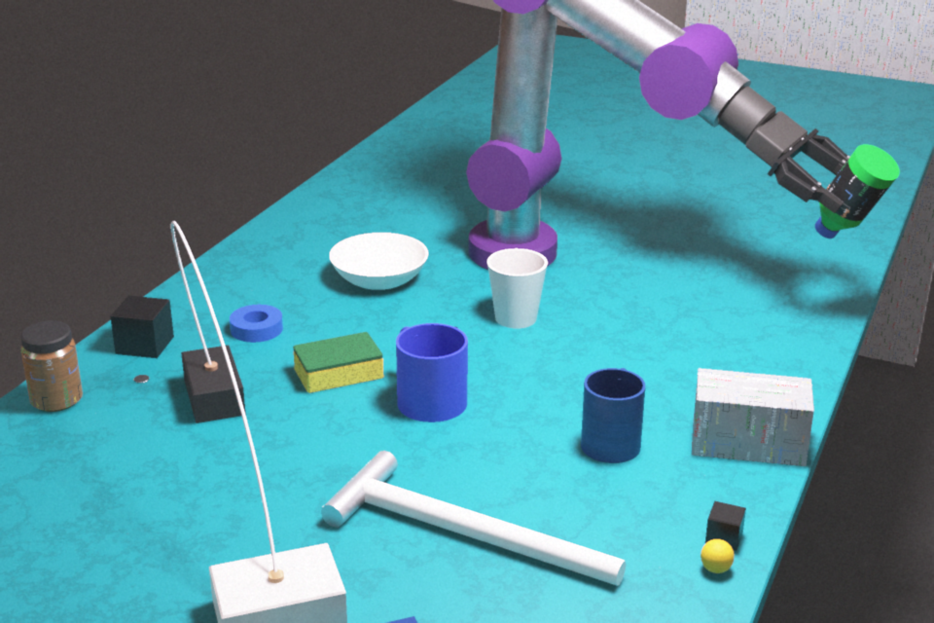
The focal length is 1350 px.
Along the camera's viewing axis, the bowl near (378, 260) is 191 centimetres out.
The camera is separated from the bottle near (857, 189) by 163 centimetres.
The distance from the bowl near (378, 260) to pixel (852, 544) is 109 centimetres.
Comparing how far the sponge near (338, 362) and pixel (53, 151) are from the camera, the farther is pixel (53, 151).
Looking at the box near (752, 417) and pixel (852, 544), what sits nearer the lens is the box near (752, 417).
Seen from the camera, pixel (769, 494) lies at a depth of 144 centimetres.
The camera is separated from pixel (904, 196) by 214 centimetres.
